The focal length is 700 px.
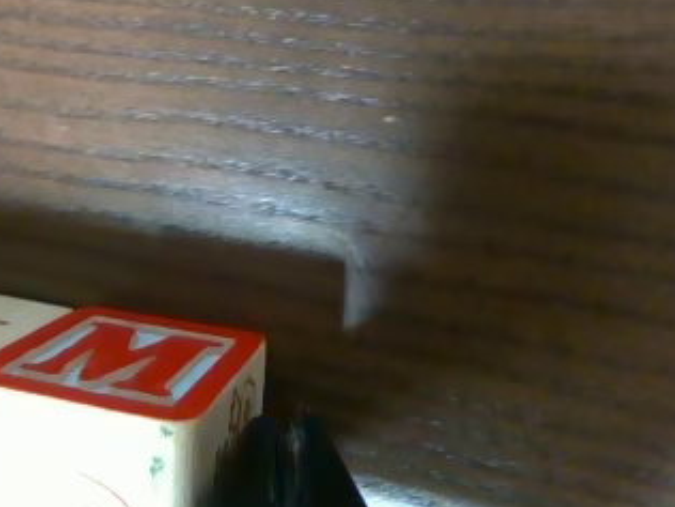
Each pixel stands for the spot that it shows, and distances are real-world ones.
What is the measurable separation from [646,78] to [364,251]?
39 millimetres

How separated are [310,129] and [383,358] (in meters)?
0.033

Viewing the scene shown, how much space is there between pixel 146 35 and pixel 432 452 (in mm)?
70

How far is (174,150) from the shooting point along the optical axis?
0.097m

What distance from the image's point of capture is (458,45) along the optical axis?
0.086 metres

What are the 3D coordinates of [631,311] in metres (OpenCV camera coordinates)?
(0.035, 0.007, 0.088)

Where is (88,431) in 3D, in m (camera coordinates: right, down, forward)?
(-0.028, 0.020, 0.076)

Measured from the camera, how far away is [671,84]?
0.082 meters

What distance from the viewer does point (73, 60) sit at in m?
0.098

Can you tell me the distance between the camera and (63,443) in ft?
0.251

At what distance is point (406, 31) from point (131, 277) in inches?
2.08

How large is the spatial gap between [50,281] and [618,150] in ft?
0.271

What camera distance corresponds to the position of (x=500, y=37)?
0.279ft

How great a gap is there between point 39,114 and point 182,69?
2.5 cm

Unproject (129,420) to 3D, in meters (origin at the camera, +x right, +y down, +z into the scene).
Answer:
(-0.023, 0.018, 0.075)

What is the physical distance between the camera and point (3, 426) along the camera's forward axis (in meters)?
0.077

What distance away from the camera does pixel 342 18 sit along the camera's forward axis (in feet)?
0.291

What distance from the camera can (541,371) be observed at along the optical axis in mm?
92
